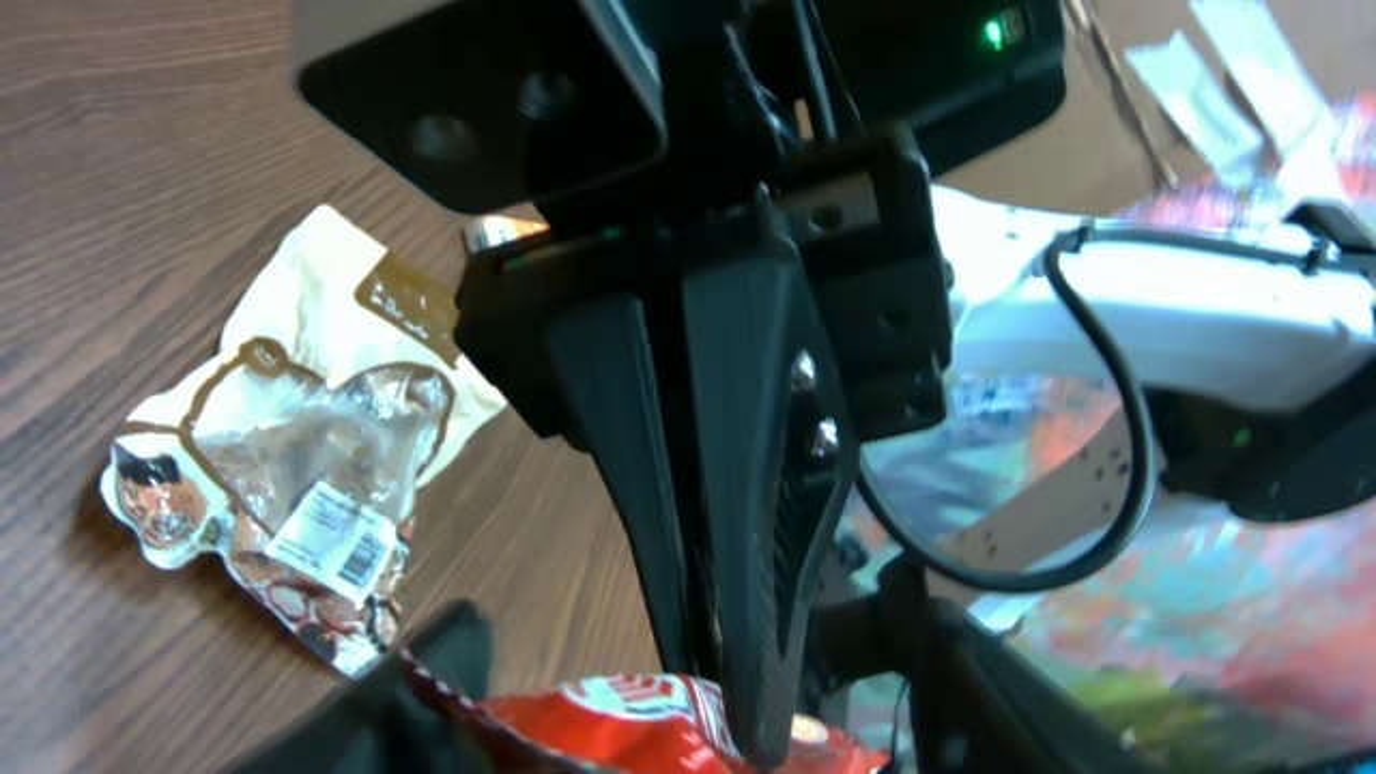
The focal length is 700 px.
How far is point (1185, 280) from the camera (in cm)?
24.9
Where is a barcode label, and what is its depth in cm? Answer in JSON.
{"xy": [336, 538], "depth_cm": 32.3}
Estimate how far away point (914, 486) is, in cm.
107.5
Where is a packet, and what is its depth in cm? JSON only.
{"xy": [274, 461], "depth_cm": 31.9}
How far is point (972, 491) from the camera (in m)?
1.036
